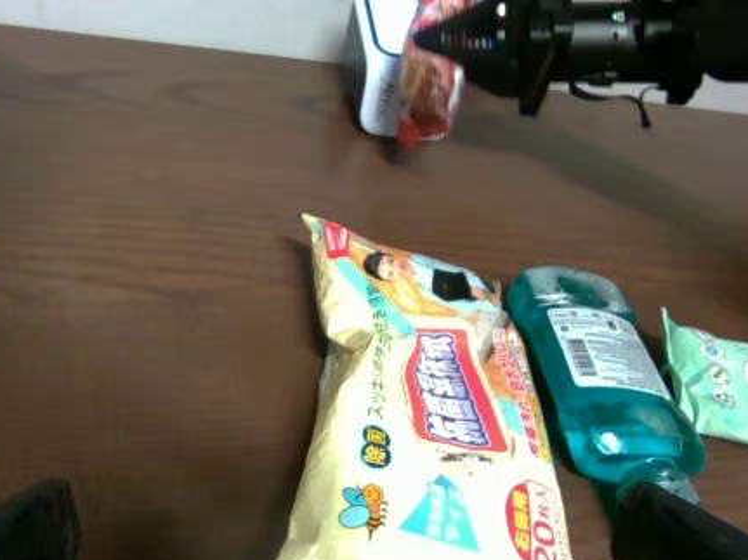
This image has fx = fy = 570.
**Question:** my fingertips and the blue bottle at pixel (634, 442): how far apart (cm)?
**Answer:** That's about 22.0 cm.

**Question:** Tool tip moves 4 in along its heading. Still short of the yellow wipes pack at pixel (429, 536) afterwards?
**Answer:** No

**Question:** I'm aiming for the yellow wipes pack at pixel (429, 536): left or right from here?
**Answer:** Looks like right.

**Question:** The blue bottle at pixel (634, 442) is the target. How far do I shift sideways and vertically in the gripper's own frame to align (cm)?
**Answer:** The gripper should go 13.8 cm right and 9.9 cm down.

